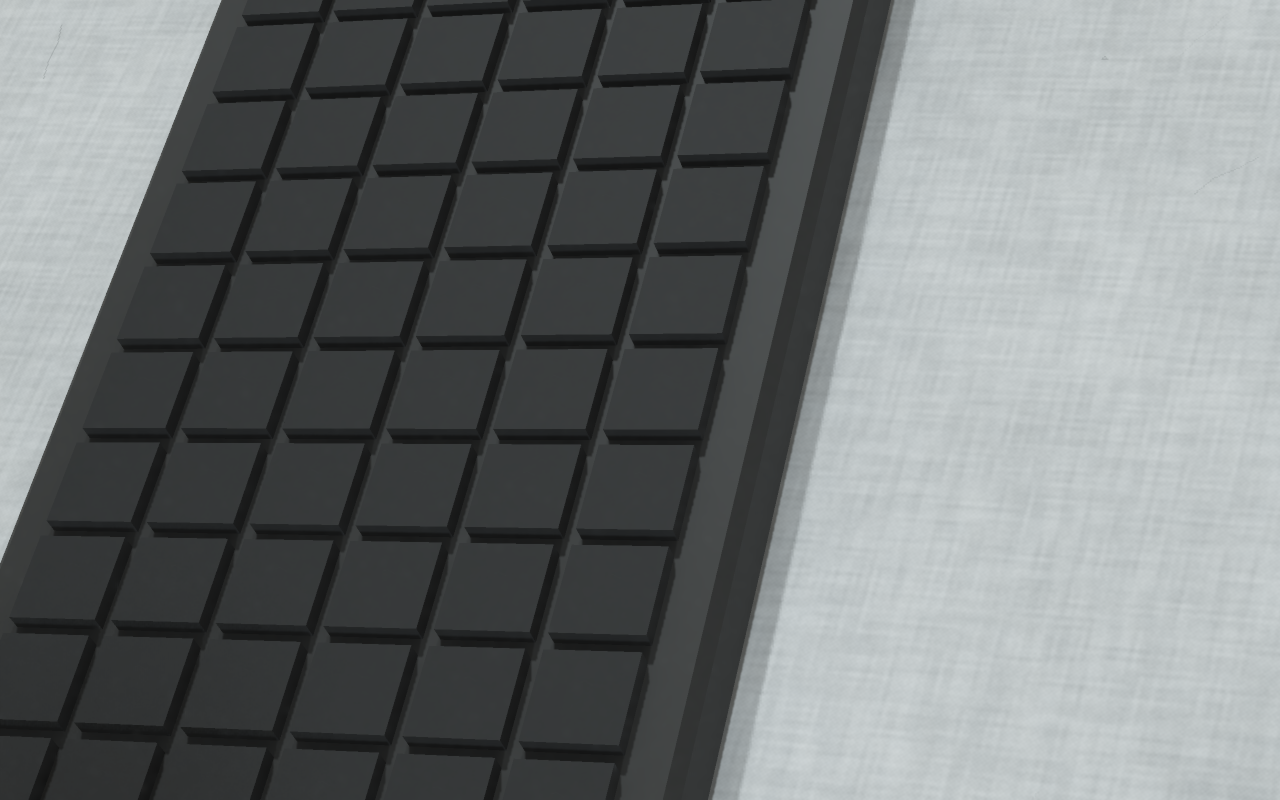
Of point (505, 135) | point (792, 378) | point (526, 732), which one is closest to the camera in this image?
point (526, 732)

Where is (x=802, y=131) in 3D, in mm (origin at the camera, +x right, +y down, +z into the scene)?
(27, -45, 519)

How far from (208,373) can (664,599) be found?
0.100m

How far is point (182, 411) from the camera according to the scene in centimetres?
52.2

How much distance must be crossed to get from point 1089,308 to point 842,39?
6.9 centimetres

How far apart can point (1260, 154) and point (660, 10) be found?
109 millimetres

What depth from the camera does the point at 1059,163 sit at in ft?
1.695

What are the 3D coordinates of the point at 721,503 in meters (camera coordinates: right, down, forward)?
(0.013, 0.016, 0.476)

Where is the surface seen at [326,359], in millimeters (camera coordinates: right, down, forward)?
(-52, -7, 515)

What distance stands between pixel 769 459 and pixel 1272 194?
0.093 m

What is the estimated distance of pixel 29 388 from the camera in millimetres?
557

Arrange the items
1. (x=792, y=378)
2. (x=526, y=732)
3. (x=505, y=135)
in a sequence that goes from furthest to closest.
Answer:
(x=505, y=135), (x=792, y=378), (x=526, y=732)

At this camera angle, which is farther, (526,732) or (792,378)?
(792,378)

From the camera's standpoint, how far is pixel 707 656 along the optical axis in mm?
461

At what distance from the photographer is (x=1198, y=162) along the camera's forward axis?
0.508 metres

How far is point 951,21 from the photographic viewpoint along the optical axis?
1.785ft

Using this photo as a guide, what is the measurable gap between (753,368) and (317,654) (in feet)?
0.270

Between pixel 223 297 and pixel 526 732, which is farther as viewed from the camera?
pixel 223 297

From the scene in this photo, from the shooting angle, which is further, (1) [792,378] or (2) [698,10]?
(2) [698,10]

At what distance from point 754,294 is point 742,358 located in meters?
0.013

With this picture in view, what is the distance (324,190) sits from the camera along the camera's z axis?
540 mm

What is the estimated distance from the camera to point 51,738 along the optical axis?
0.488 m

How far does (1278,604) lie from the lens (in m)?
0.453
